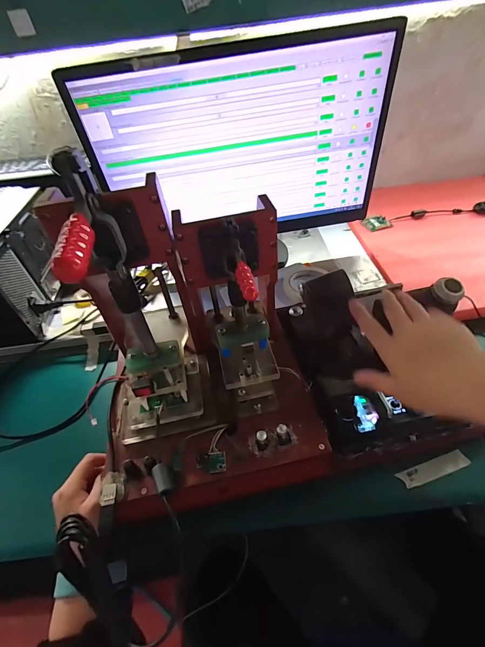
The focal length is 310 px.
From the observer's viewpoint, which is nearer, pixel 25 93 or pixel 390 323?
pixel 390 323

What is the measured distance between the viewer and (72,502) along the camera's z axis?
0.333 m

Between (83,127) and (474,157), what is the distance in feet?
2.987

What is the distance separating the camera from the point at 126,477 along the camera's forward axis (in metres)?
0.336

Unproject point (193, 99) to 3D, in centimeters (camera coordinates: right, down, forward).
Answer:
(-7.4, -33.9, 47.1)

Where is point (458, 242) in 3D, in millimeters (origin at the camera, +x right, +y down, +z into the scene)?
(446, -166, 640)

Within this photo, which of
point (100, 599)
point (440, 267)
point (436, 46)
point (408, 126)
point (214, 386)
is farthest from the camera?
point (408, 126)

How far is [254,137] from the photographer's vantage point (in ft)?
1.727

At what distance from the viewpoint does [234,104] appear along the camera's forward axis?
0.483 meters

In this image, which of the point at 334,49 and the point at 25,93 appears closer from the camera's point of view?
the point at 334,49

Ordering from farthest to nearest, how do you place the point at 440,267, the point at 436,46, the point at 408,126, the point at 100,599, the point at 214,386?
the point at 408,126
the point at 436,46
the point at 440,267
the point at 214,386
the point at 100,599

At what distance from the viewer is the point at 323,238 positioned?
0.721 metres

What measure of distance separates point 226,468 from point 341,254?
1.704 feet

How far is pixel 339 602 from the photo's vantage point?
0.773m

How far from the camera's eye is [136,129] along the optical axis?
0.495 meters

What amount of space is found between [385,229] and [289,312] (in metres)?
0.383

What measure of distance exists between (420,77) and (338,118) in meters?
0.367

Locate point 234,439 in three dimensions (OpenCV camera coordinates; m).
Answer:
(-0.010, 0.134, 0.357)

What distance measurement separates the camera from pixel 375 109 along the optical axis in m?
0.506

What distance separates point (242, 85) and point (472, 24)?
1.802 ft

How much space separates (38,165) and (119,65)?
351mm

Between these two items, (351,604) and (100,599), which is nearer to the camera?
(100,599)

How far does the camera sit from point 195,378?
15.95 inches
